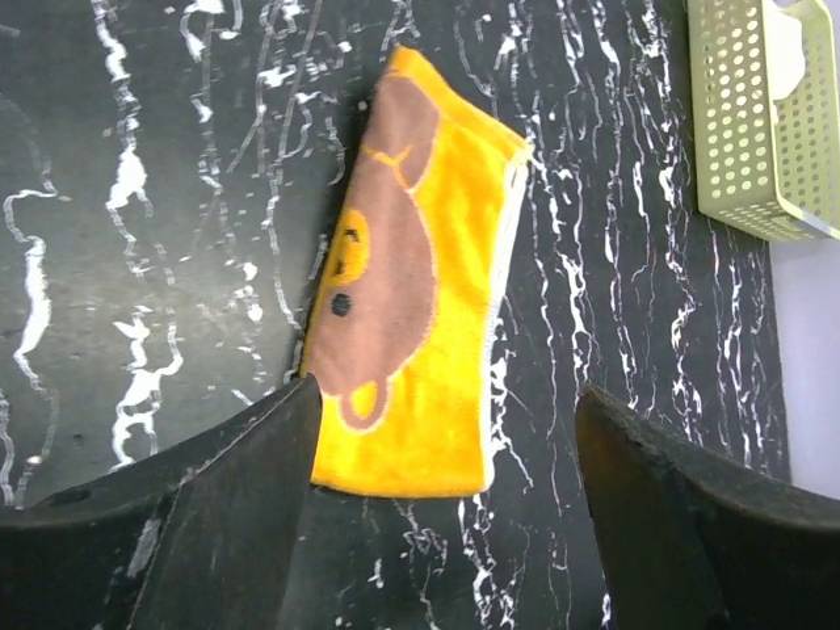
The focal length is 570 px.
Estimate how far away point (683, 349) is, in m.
0.559
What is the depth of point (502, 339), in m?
0.403
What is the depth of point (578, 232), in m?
0.469
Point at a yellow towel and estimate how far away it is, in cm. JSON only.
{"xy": [398, 347], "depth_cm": 32.9}
